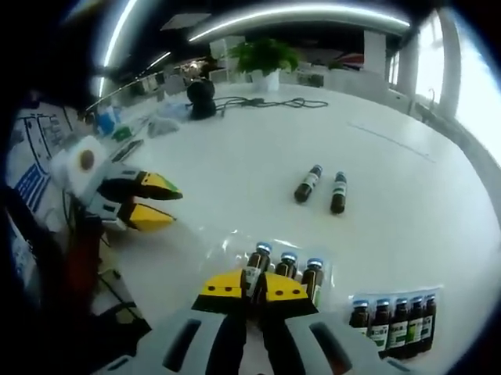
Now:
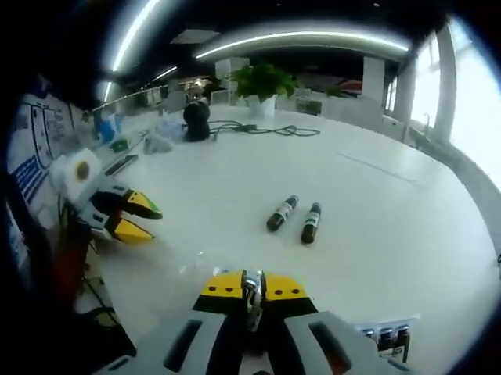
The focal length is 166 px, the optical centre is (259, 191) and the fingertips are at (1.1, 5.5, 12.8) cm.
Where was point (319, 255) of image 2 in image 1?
[350, 225]
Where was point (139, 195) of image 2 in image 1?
[154, 176]
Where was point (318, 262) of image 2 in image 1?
[351, 231]
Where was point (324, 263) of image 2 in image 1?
[356, 233]
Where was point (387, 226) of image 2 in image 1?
[407, 196]
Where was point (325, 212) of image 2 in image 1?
[350, 182]
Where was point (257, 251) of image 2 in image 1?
[287, 225]
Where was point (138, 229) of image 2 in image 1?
[156, 212]
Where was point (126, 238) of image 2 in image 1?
[143, 225]
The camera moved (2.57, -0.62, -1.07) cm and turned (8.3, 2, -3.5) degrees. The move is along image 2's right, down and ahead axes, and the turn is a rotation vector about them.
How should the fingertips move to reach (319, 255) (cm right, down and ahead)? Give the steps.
In image 1: (350, 225)
Lens distortion: too large to triangulate
Estimated depth: about 18.0 cm
Right of the camera: about 7.3 cm
Down from the camera: about 7.7 cm
Offset = (right, down, depth) - fingertips = (7.3, 7.7, 18.0) - (1.1, 5.5, 12.8) = (6.2, 2.2, 5.2) cm
Is that point where the fingertips would close? no
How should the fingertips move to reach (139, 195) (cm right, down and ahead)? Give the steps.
In image 1: (154, 176)
Lens distortion: too large to triangulate
Estimated depth: about 17.5 cm
Right of the camera: about -15.6 cm
Down from the camera: about 0.5 cm
Offset = (right, down, depth) - fingertips = (-15.6, 0.5, 17.5) - (1.1, 5.5, 12.8) = (-16.7, -5.0, 4.7) cm
Is that point where the fingertips would close? no
